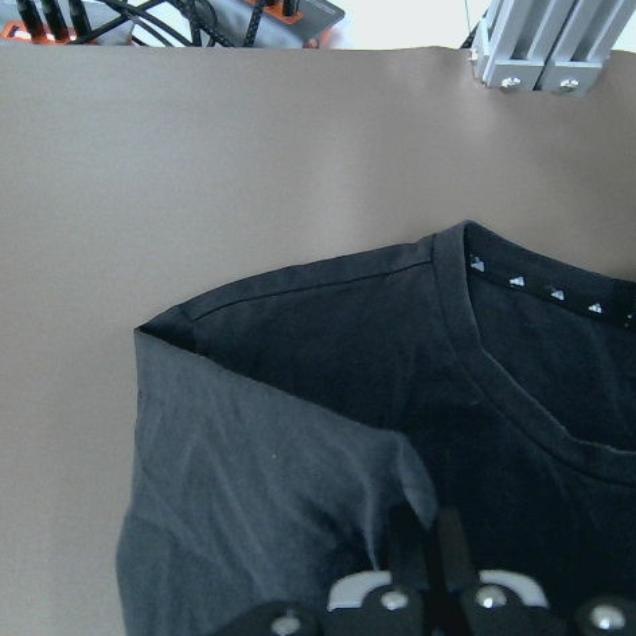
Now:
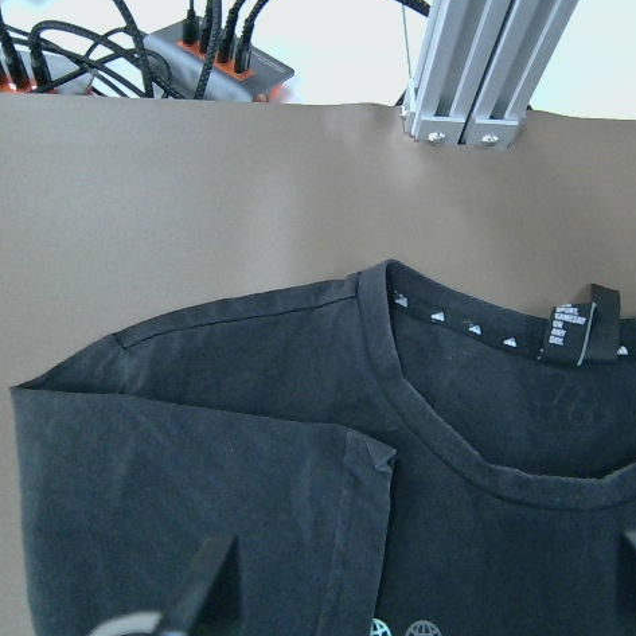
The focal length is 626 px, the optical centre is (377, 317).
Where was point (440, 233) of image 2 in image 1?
[516, 189]
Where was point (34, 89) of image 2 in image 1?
[73, 40]
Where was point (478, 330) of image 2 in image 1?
[561, 295]
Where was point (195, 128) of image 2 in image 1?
[250, 79]
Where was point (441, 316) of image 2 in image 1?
[521, 281]
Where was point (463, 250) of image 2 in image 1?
[541, 208]
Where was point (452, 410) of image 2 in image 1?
[538, 383]
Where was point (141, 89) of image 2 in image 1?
[187, 37]
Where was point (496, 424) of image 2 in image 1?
[585, 396]
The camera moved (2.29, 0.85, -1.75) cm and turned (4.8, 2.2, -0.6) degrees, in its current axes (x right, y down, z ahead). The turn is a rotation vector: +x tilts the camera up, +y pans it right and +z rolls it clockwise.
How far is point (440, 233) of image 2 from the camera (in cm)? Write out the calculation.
Same point in image 1: (516, 189)
Lens distortion: small
With the camera's turn undone = (516, 189) rotated by (-4.8, -2.2, 0.6) degrees = (490, 245)
Disparity in x = 490 - 440 = 50 px
Pixels from centre = 490 - 377 = 113 px
Depth = (focal length * move right - pixels from centre * move ahead) / disparity = (626 * 2.29 - 113 * (-1.75)) / 50 = (1433.54 - (-197.75)) / 50 = 1631.29 / 50 = 32.6 cm
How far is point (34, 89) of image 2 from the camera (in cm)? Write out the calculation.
Same point in image 1: (73, 40)
Lens distortion: small
With the camera's turn undone = (73, 40) rotated by (-4.8, -2.2, 0.6) degrees = (56, 93)
Disparity in x = 56 - 34 = 22 px
Pixels from centre = 56 - 377 = -321 px
Depth = (focal length * move right - pixels from centre * move ahead) / disparity = (626 * 2.29 - (-321) * (-1.75)) / 22 = (1433.54 - 561.75) / 22 = 871.79 / 22 = 39.6 cm
